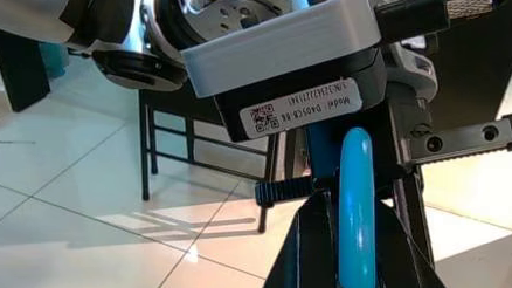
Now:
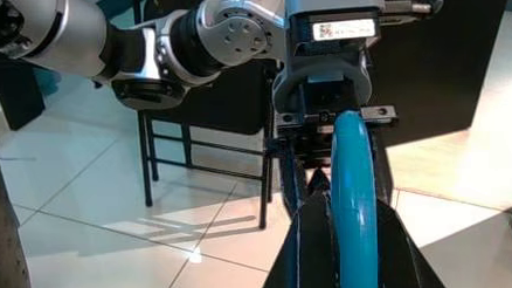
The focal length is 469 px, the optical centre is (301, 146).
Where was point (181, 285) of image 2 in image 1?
[171, 285]
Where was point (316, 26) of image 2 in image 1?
moved
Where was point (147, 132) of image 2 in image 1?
[148, 123]
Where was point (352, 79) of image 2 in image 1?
moved
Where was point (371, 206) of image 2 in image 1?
on the gripper
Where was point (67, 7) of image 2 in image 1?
moved
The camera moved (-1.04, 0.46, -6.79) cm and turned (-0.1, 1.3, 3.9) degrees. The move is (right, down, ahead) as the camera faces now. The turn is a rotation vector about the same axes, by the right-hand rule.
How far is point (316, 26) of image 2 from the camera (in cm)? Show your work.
In image 1: it moved, so can't triangulate
Depth: about 27.4 cm
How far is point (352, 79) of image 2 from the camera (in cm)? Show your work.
In image 1: it moved, so can't triangulate
Depth: about 29.7 cm
